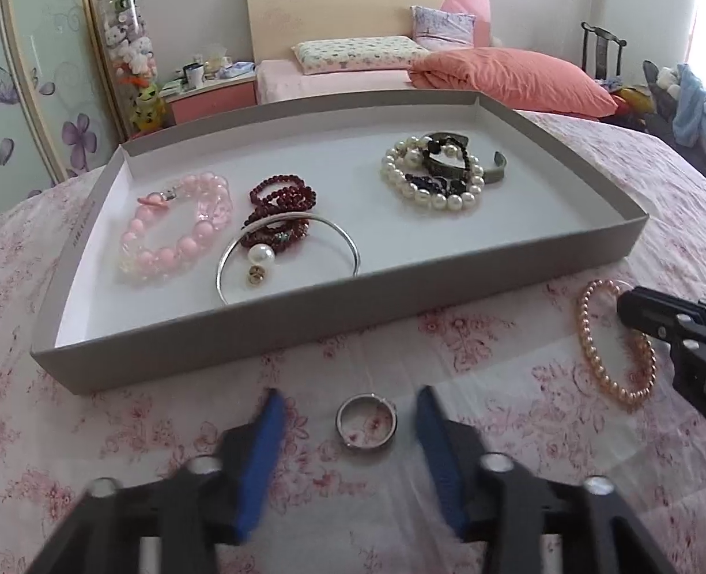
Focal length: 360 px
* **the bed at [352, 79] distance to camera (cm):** 136.8
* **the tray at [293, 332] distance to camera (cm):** 13.3
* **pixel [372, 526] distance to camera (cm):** 9.6
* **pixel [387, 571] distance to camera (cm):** 8.5
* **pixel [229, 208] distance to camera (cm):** 19.7
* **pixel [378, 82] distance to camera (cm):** 133.6
